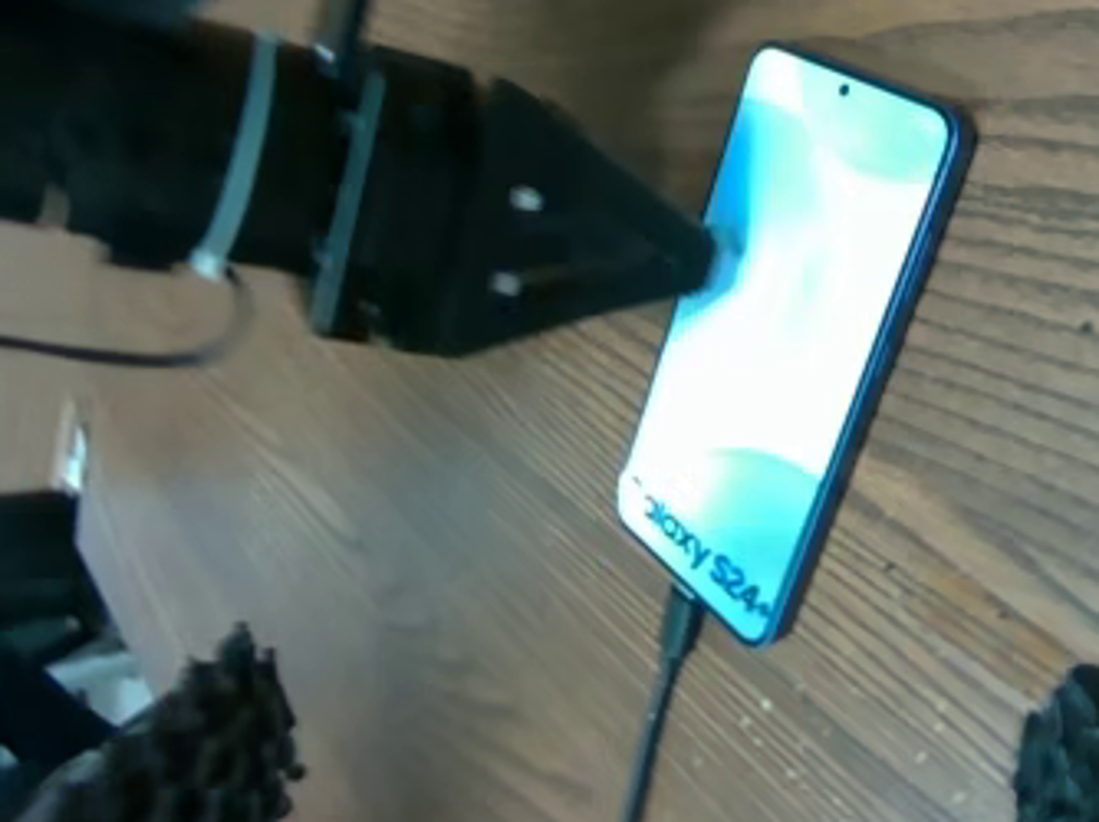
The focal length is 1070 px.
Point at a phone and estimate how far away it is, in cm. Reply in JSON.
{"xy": [847, 149], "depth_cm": 27.4}
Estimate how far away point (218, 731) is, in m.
0.08
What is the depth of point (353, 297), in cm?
24.1
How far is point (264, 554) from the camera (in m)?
0.58
